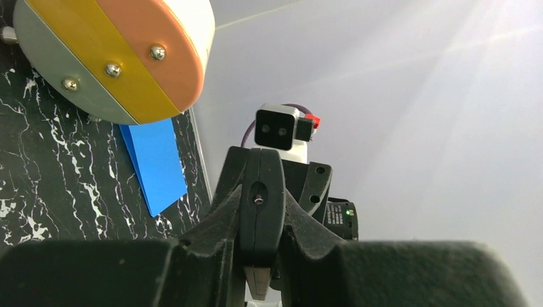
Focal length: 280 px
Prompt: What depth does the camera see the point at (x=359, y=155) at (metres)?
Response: 0.791 meters.

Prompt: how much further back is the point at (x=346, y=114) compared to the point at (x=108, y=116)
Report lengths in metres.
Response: 0.336 meters.

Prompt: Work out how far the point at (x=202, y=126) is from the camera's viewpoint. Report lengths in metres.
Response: 0.925 meters.

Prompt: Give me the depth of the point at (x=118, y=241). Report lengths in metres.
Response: 0.034 meters.

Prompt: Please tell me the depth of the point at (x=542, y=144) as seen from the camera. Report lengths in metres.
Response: 0.670 meters.

